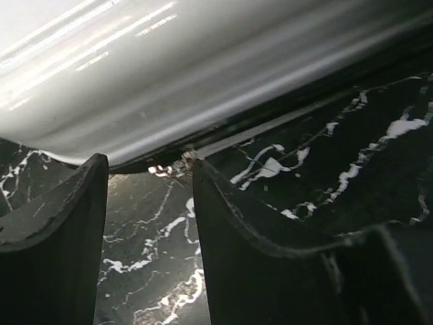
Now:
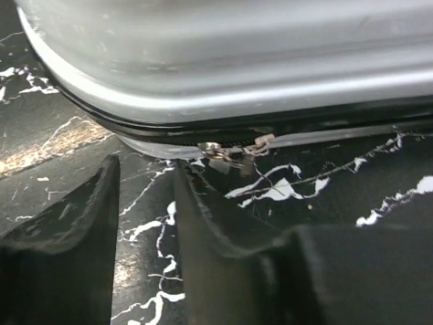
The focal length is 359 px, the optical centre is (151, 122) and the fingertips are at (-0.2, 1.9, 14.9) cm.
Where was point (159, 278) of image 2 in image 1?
[193, 260]
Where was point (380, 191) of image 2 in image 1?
[356, 145]
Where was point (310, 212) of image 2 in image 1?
[298, 179]
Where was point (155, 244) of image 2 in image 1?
[184, 234]
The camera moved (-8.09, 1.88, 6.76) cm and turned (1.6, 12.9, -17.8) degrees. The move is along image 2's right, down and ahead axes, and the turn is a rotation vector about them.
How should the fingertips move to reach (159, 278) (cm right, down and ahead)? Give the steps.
In image 1: (193, 260)
Lens distortion: small
With the camera's turn undone = (193, 260) rotated by (-1.6, -12.9, 17.8) degrees = (66, 267)
Disparity in x = 66 - 159 = -93 px
Pixels from centre = 66 - 151 = -85 px
Depth = (focal length · move right - pixels from centre · move ahead) / disparity = (359 · (-8.09) - (-85) · 6.76) / (-93) = (-2904.31 - (-574.6)) / (-93) = -2329.71 / (-93) = 25.1 cm
Right of the camera = (x - centre x) · depth / focal length = (159 - 151) · 25.1 / 359 = 0.6 cm
Down from the camera = (y - centre y) · depth / focal length = (278 - 122) · 25.1 / 359 = 10.9 cm
Offset = (right, down, depth) - fingertips = (0.6, 10.9, 25.1) - (-0.2, 1.9, 14.9) = (0.8, 9.0, 10.2) cm
Between the fingers? no
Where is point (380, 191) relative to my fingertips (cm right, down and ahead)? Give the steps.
In image 1: (356, 145)
Lens distortion: small
With the camera's turn undone = (356, 145) rotated by (-1.6, -12.9, 17.8) degrees = (245, 197)
Disparity in x = 245 - 380 = -135 px
Pixels from centre = 245 - 151 = 94 px
Depth = (focal length · move right - pixels from centre · move ahead) / disparity = (359 · (-8.09) - 94 · 6.76) / (-135) = (-2904.31 - 635.44) / (-135) = -3539.75 / (-135) = 26.2 cm
Right of the camera ≈ 16.9 cm
Down from the camera ≈ 5.1 cm
Offset = (right, down, depth) - fingertips = (16.9, 5.1, 26.2) - (-0.2, 1.9, 14.9) = (17.1, 3.2, 11.3) cm
Between the fingers? no
